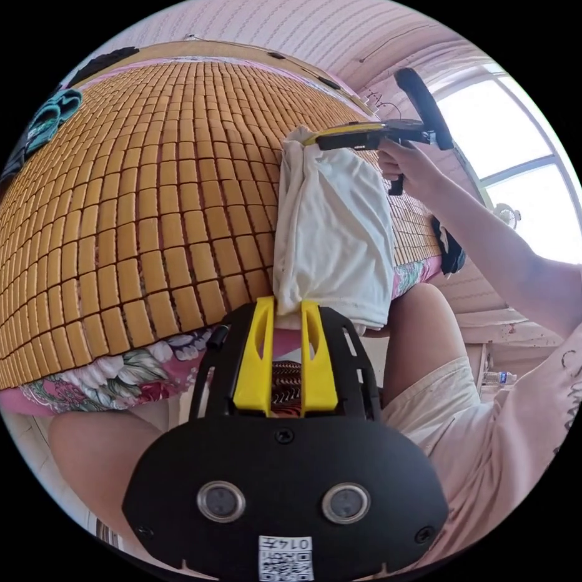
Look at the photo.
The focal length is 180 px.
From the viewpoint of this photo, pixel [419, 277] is 46.0 cm away.
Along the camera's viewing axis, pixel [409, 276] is 40.4 cm out.
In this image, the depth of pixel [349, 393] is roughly 6.2 cm.
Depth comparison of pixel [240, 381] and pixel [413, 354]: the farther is pixel [413, 354].
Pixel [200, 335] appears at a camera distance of 15.2 cm.
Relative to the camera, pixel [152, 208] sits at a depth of 14.4 cm.
